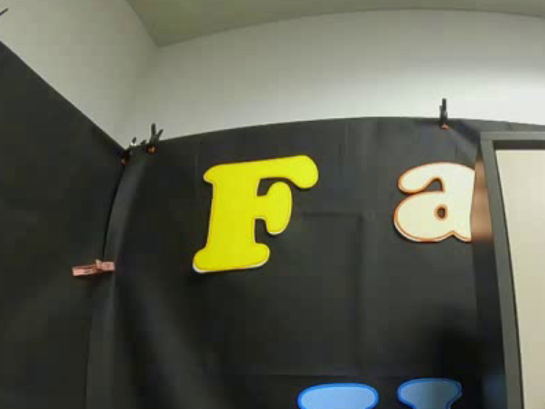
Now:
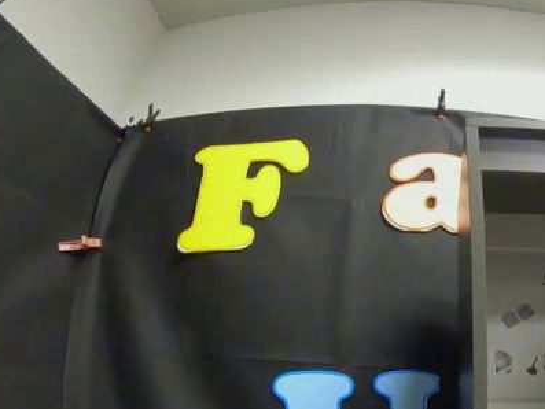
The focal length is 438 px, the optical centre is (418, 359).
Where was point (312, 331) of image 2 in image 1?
[333, 344]
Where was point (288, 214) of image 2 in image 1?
[301, 230]
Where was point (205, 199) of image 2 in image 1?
[217, 218]
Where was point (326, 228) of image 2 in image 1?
[339, 242]
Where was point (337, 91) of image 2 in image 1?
[340, 104]
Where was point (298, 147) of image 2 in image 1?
[306, 163]
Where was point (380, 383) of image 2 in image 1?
[404, 393]
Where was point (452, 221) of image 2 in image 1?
[464, 230]
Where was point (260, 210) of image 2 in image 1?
[273, 228]
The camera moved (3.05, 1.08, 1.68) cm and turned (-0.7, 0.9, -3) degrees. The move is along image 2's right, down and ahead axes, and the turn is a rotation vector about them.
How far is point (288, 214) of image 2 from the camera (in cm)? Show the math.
Match in image 1: (301, 230)
Lens distortion: too large to triangulate
Depth: about 85.3 cm
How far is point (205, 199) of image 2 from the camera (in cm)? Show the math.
Match in image 1: (217, 218)
Lens distortion: too large to triangulate
Depth: about 81.5 cm
